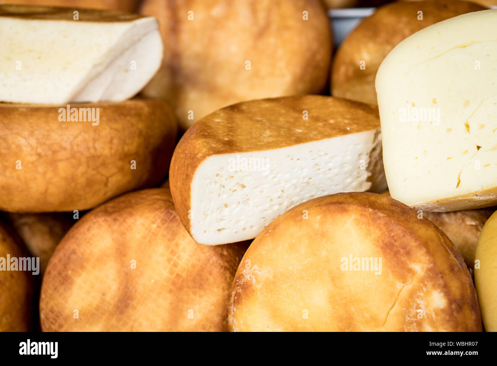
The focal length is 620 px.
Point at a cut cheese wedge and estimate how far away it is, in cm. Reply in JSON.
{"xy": [271, 162], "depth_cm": 45.9}
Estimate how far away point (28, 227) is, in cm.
57.6
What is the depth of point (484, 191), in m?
0.429
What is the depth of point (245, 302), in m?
0.439
